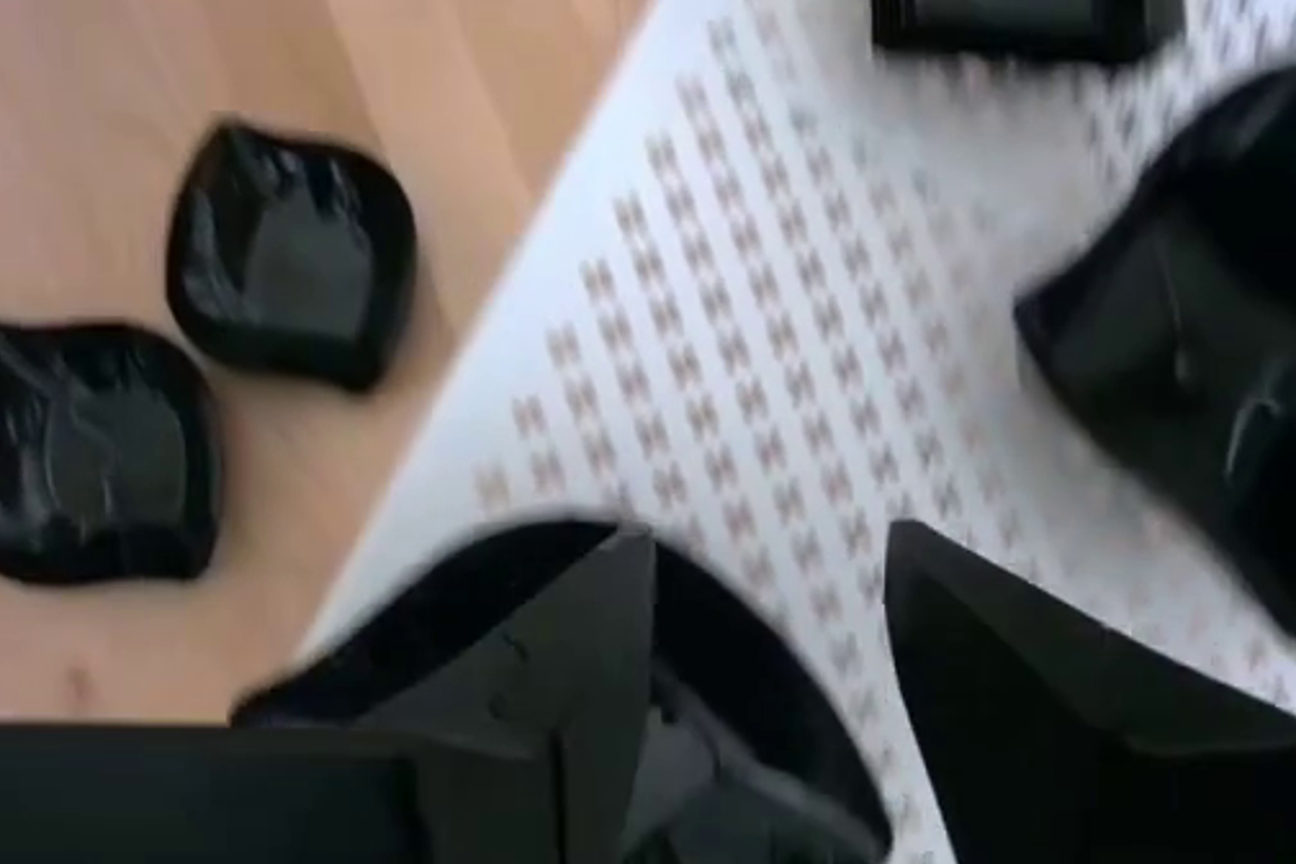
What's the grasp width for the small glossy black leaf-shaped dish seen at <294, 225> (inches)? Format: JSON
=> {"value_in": 3.3}
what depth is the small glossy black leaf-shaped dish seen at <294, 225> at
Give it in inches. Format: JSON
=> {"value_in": 11.5}
